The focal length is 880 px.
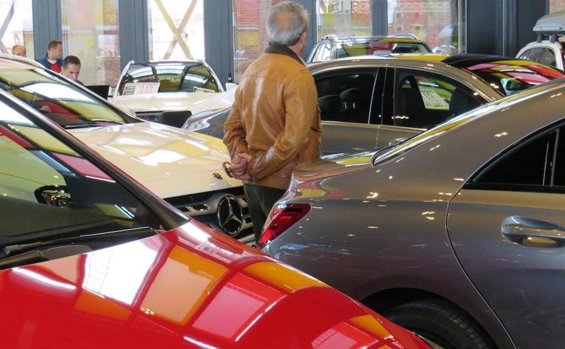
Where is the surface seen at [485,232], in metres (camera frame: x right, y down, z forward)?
(0.72, 0.21, 3.13)

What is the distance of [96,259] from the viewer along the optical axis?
7.51ft

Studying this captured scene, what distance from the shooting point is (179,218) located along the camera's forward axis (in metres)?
2.85

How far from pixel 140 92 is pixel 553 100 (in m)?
10.4

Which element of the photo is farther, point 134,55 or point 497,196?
point 134,55

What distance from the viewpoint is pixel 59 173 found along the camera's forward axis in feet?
9.69

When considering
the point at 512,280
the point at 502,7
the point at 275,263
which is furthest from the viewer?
the point at 502,7

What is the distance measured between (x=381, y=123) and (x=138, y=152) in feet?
6.43

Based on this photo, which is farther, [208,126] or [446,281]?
[208,126]

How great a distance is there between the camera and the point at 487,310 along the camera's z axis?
10.3ft

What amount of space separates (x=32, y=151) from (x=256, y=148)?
6.69 feet

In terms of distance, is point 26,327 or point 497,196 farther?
point 497,196

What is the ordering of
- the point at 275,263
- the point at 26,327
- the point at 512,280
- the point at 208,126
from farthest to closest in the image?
the point at 208,126, the point at 512,280, the point at 275,263, the point at 26,327

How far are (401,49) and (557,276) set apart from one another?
1190 cm

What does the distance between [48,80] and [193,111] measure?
14.6 feet

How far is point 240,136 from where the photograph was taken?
5020 mm

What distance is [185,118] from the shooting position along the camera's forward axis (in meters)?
7.58

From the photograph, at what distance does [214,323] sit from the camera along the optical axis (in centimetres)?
202

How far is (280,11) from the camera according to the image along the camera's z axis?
471cm

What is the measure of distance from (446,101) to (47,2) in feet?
51.1

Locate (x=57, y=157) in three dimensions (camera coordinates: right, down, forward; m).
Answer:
(-0.77, -0.06, 3.00)

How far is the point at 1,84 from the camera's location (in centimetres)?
596

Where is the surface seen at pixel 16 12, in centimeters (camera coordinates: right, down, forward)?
(-609, -369, 2008)
